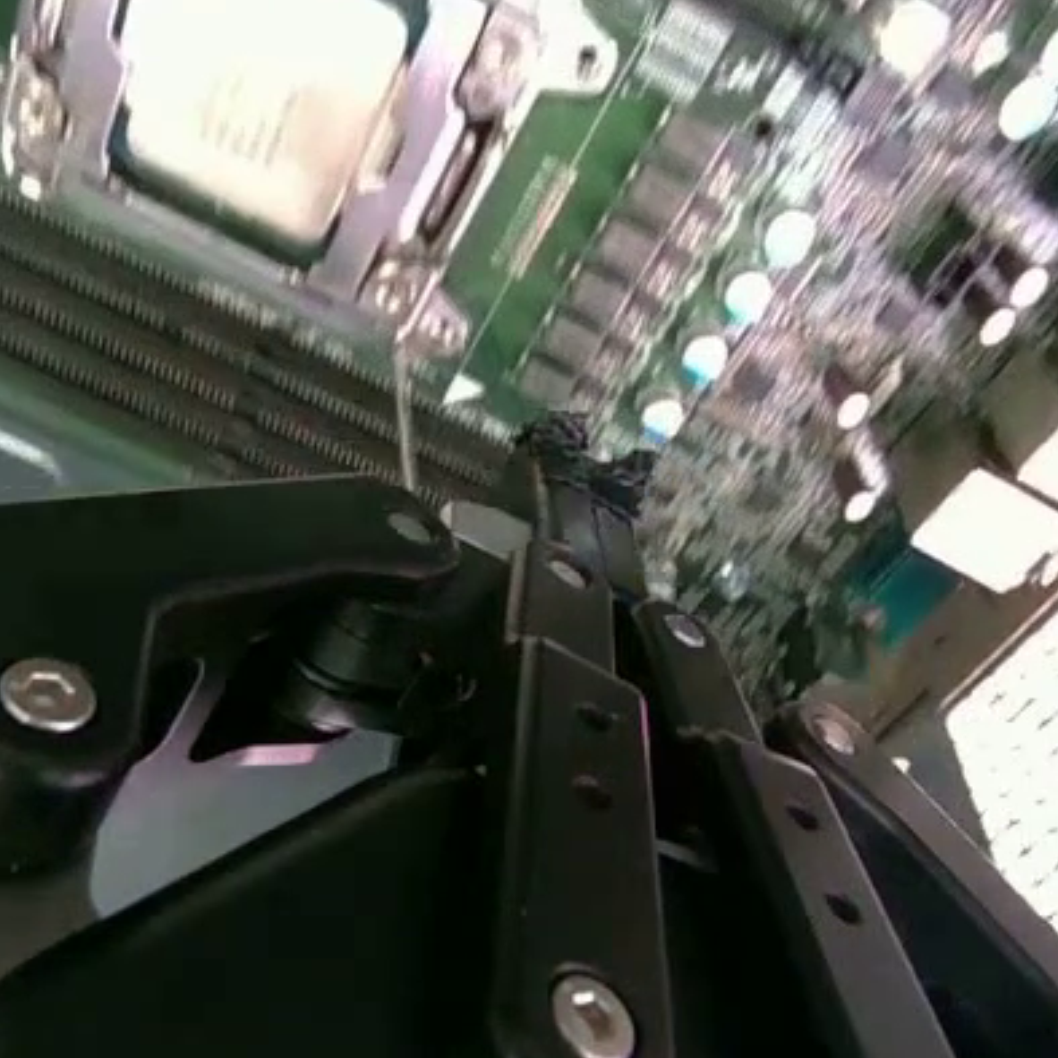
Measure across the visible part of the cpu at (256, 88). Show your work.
Physical span ≈ 4.3 cm
Edge pixels: (129, 32), (370, 138)
Apparent span = √((370 − 129)² + (138 − 32)²) = 263 px
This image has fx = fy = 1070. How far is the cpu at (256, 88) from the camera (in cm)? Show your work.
Depth = focal length × physical span / apparent span = 1070 × 4.3 / 263 = 17.5 cm
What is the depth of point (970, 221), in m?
0.186
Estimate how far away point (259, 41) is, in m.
0.174
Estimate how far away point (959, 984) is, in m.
0.096
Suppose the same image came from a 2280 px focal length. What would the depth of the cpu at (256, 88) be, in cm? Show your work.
Depth = focal length × physical span / apparent span = 2280 × 4.3 / 263 = 37.3 cm
